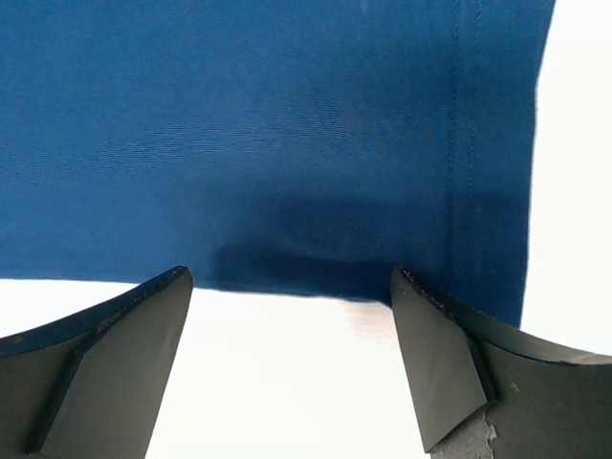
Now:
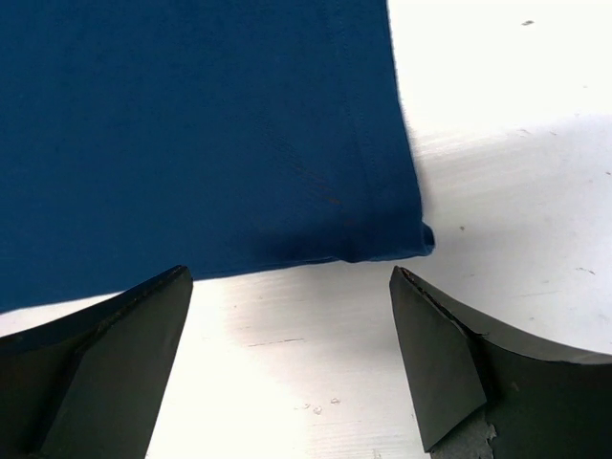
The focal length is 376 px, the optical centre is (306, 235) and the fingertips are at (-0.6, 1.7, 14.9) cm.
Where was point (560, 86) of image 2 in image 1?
out of view
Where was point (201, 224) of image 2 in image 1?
[200, 222]
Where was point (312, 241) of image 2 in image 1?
[349, 273]
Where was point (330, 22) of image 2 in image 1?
out of view
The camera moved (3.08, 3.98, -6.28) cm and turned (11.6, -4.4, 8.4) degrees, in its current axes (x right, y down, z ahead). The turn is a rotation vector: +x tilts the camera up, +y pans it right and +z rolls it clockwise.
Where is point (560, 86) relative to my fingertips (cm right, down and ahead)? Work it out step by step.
In image 1: out of view, so can't triangulate
Depth by eye ≈ 16.9 cm
Right of the camera ≈ 11.6 cm
Down from the camera ≈ -6.8 cm
From the fingertips = (right, down, depth) - fingertips = (11.6, -6.8, 16.9) - (-0.6, 1.7, 14.9) = (12.2, -8.5, 2.0) cm
Between the fingers? no
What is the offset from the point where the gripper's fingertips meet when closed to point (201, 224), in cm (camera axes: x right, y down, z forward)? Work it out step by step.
In image 1: (200, 222)
Lens distortion: small
Without the rotation = (200, 222) rotated by (-11.6, 4.4, -8.4) degrees = (234, 312)
Shift in y = 312 - 224 = 88 px
Pixels from centre = 312 - 235 = 77 px
Depth = (focal length · move down - pixels from centre · move ahead) / shift = (376 · 3.98 - 77 · (-6.28)) / 88 = (1496.48 - (-483.56)) / 88 = 1980.04 / 88 = 22.5 cm
Right of the camera = (x - centre x) · depth / focal length = (201 - 306) · 22.5 / 376 = -6.3 cm
Down from the camera = (y - centre y) · depth / focal length = (224 - 235) · 22.5 / 376 = -0.7 cm
From the fingertips = (right, down, depth) - fingertips = (-6.3, -0.7, 22.5) - (-0.6, 1.7, 14.9) = (-5.7, -2.4, 7.6) cm
Between the fingers? no
